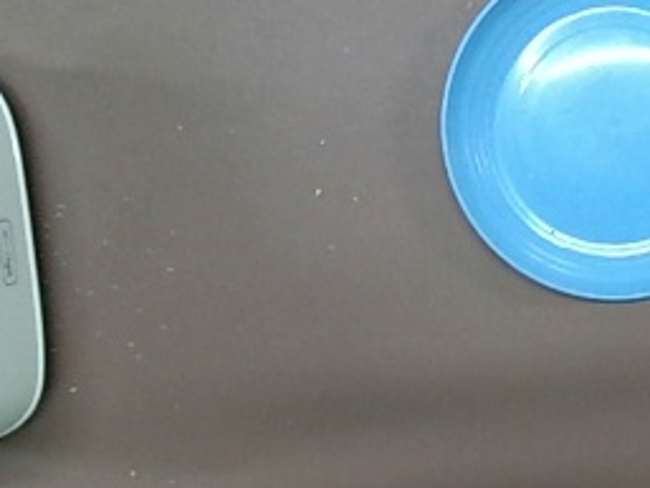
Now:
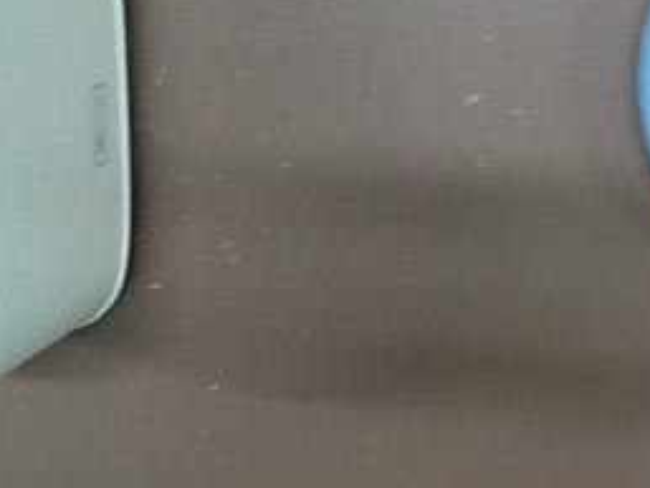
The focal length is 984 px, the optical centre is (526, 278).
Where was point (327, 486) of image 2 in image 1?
out of view
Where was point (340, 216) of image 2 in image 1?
[221, 306]
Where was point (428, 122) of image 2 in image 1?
[283, 217]
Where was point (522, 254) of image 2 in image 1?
[378, 317]
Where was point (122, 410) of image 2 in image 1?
out of view
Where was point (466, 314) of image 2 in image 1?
[339, 376]
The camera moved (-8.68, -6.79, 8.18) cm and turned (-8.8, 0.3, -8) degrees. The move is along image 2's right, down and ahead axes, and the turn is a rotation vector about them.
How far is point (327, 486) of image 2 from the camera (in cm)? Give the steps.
Same point in image 1: out of view, so can't triangulate
Depth by eye ≈ 55.2 cm
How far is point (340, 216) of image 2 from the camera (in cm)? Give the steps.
Same point in image 1: (221, 306)
Lens distortion: small
Corrected for the turn = (221, 306) rotated by (8.8, -0.3, 8) degrees = (222, 111)
Parallax in x = 222 − 340 = -118 px
Pixels from centre = 222 − 526 = -304 px
Depth = (focal length × move right − pixels from centre × move ahead) ÷ parallax = (984 × (-8.68) − (-304) × 8.18) ÷ (-118) = (-8541.12 − (-2486.72)) ÷ (-118) = -6054.4 ÷ (-118) = 51.3 cm
